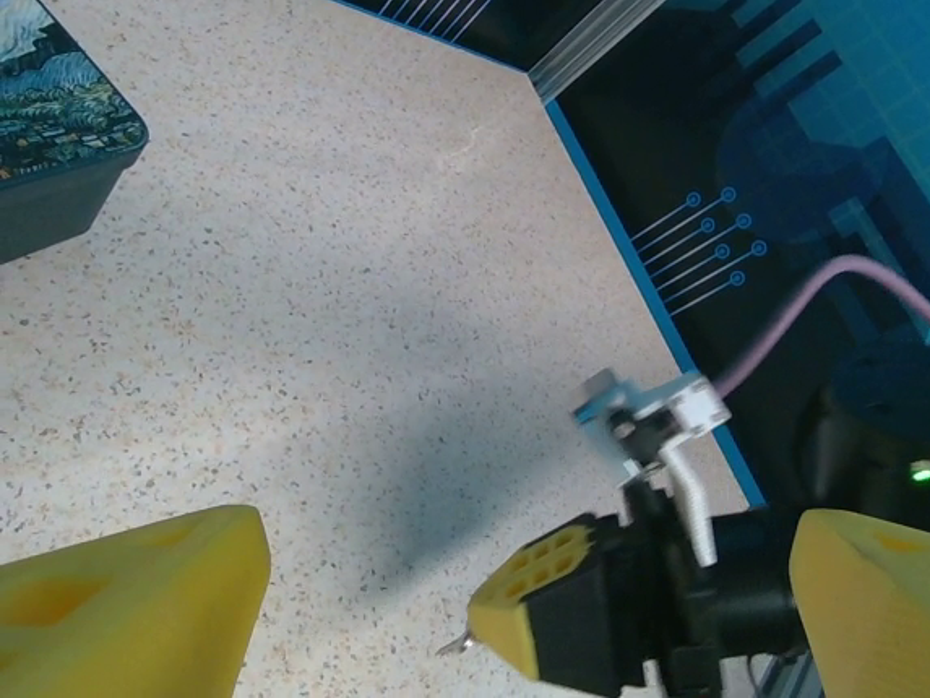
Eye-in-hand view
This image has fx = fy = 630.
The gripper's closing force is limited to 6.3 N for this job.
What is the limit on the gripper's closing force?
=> The closing force is limited to 6.3 N.
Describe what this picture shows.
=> A speckled pale tabletop is seen from a robot's wrist or gripper, with yellow fingers at the bottom edge, a black and yellow robot arm or gripper at the lower right, part of a dark box with a painted lid at the upper left, and dark panels with blue circuit-like graphics behind.
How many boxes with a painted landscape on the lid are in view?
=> There is one box with a painted landscape on its lid.
In gripper-forward terms, how far away is the tin at column 47, row 96 from the tips? Answer in m. Roughly is fine. Digits only.
=> 0.19
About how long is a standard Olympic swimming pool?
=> 50 metres
the move, not forward, that aims the claw at the tin at column 47, row 96? Answer in m. Roughly is fine.
=> 0.20 to the left, then 0.03 up
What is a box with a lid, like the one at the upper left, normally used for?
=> It is normally used for storing and keeping small items together.
